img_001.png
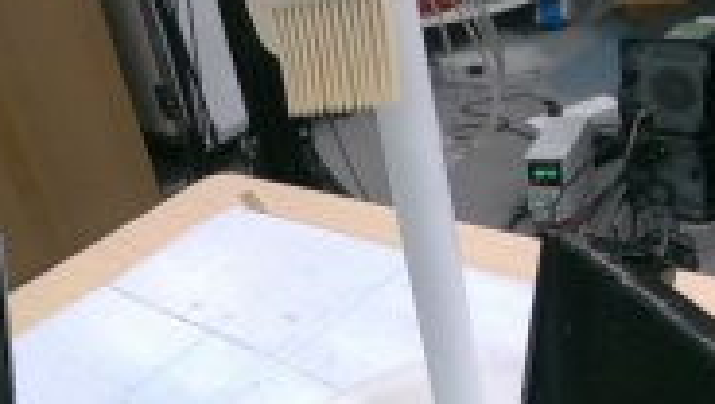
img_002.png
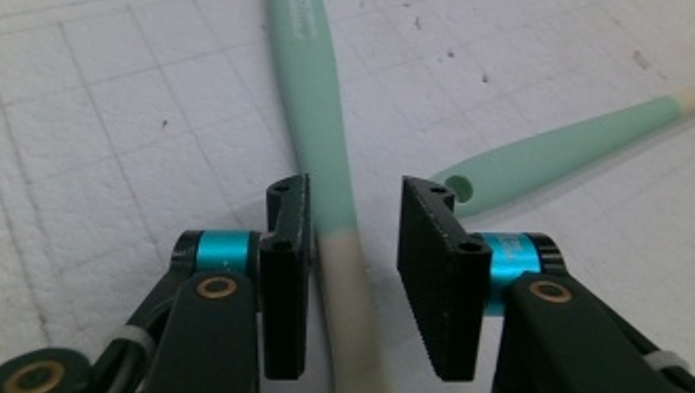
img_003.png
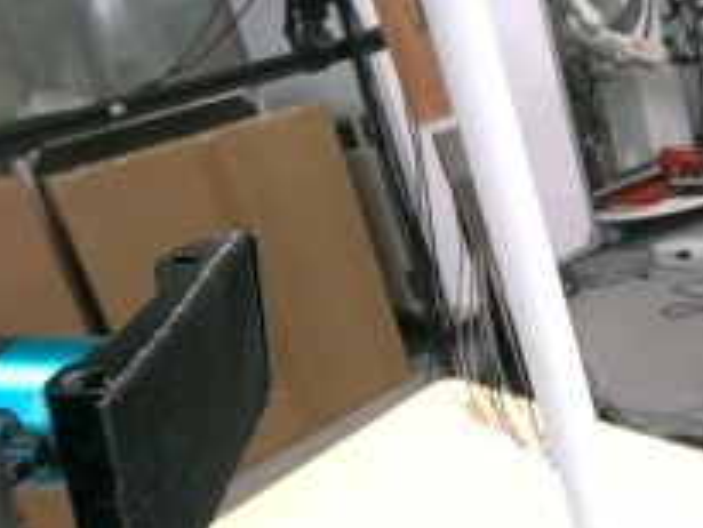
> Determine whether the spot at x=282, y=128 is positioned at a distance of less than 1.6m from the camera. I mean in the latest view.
no
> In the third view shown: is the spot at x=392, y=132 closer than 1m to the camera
no
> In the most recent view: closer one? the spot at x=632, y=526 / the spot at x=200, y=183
spot at x=632, y=526
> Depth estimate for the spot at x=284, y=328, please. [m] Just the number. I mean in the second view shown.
0.07
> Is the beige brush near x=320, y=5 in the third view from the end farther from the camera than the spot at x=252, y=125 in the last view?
no
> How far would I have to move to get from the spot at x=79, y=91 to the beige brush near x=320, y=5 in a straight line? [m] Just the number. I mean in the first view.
2.05
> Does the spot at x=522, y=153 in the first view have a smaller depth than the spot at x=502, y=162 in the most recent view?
no
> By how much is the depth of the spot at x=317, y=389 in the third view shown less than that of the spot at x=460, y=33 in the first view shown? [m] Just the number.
0.86
